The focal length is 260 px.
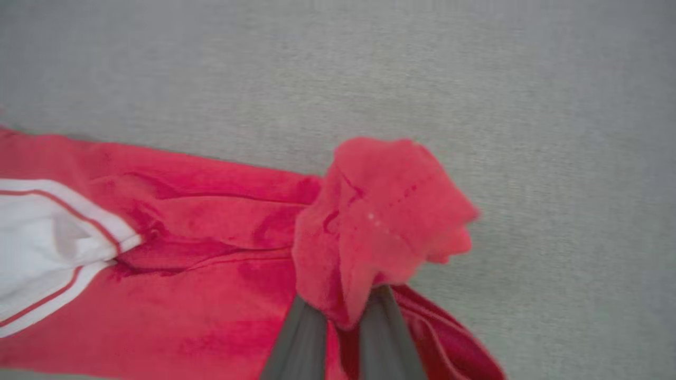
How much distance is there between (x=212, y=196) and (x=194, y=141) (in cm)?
6.3

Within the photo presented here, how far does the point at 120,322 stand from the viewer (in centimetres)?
15.8

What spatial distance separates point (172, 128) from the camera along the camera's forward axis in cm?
20.5

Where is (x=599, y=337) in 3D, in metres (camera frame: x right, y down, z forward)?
(0.166, 0.094, 0.155)

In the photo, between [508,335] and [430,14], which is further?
[430,14]

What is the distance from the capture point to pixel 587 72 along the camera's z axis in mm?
201

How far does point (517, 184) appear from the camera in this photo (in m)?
0.178

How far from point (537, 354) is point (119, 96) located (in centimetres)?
36.6

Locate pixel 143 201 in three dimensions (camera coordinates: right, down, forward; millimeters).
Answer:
(-124, 8, 164)

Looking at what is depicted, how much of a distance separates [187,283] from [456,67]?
24.7cm

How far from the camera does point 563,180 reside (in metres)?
0.178

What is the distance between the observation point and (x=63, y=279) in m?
0.161

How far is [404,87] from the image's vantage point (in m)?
0.201

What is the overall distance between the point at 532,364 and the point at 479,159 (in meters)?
0.135

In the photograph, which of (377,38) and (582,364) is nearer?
(582,364)

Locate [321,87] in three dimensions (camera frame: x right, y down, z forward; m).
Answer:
(-0.012, -0.081, 0.205)

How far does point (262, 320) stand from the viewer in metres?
0.154

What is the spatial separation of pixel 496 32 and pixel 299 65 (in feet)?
0.552

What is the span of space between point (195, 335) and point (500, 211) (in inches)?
8.30

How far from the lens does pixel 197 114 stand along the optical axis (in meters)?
0.206
